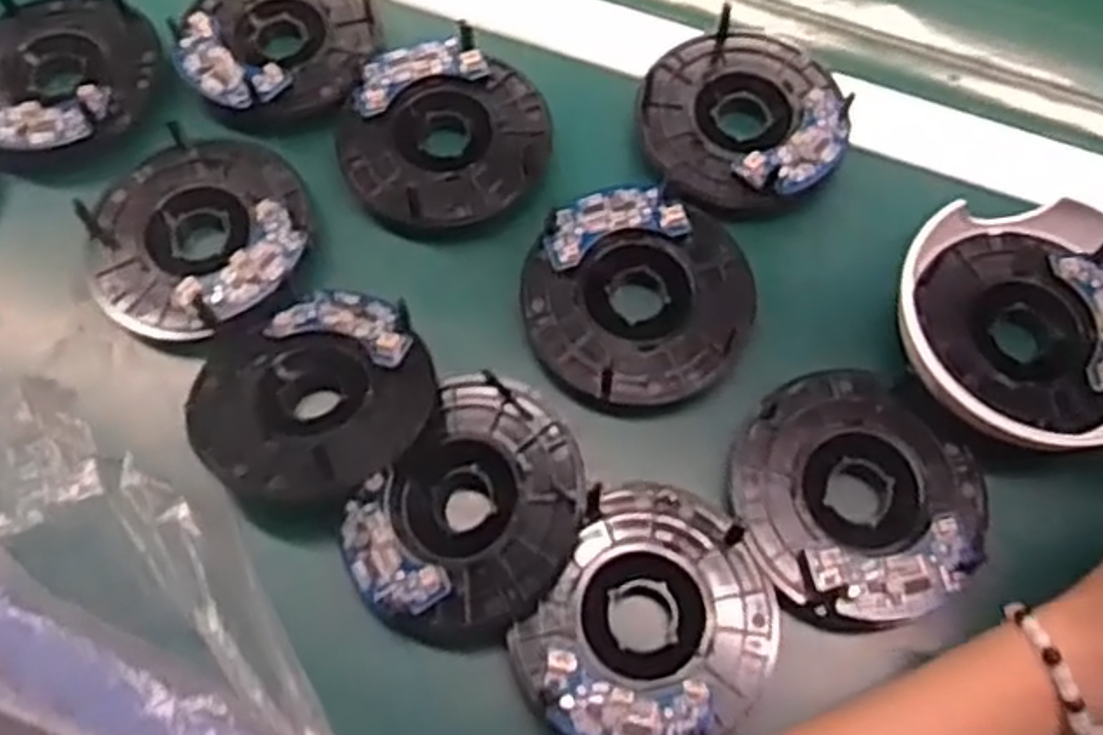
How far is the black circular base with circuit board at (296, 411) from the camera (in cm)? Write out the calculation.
Endpoints: (186, 398), (437, 398)
Real span: about 10.5 cm
Span in pixels = 437 - 186 = 251 px
Focal length: about 1060 px
Depth = focal length * real span / span in pixels = 1060 * 10.5 / 251 = 44.3 cm
